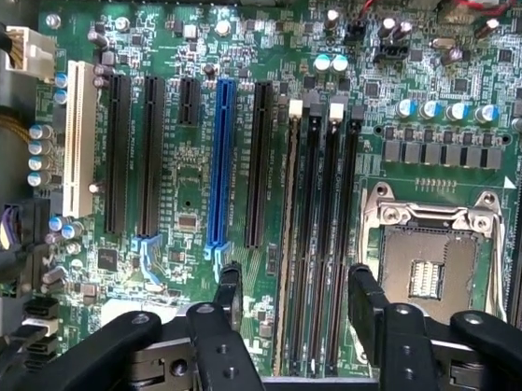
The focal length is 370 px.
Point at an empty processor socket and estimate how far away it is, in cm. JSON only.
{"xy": [430, 256], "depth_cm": 19.8}
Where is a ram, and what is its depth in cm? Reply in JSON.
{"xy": [287, 222], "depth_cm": 20.3}
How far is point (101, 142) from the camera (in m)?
0.213
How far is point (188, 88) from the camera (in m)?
0.200
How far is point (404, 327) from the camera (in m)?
0.093
